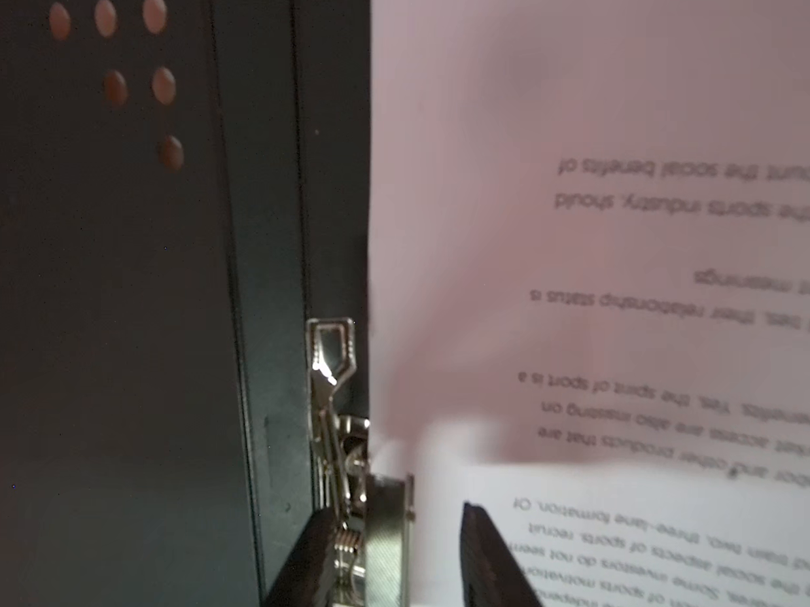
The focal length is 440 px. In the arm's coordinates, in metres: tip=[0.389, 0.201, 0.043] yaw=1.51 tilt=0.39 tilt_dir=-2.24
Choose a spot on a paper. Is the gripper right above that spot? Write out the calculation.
Paper: pixel (705, 254)
Where the gripper would land: (419, 457)
Offset right in the image ≈ 0.059 m
Offset up in the image ≈ 0.056 m
Image right, in the arm's axes = (cos(yaw), sin(yaw)) = (cos(1.51), sin(1.51)) = (0.061, 0.998)
Image up, in the arm's axes = (-sin(yaw), cos(yaw)) = (-0.998, 0.061)
Move = offset right · image right + offset up · image up = 0.059 · (0.061, 0.998) + 0.056 · (-0.998, 0.061) = (-0.052, 0.062) m
Goal = tip + move = (0.389, 0.201) + (-0.052, 0.062) = (0.337, 0.263) m
Distance to move = √((-0.052)² + 0.062²) = 0.081 m
Lined up (within 0.02 m)? 0.081 ≥ 0.02, so no
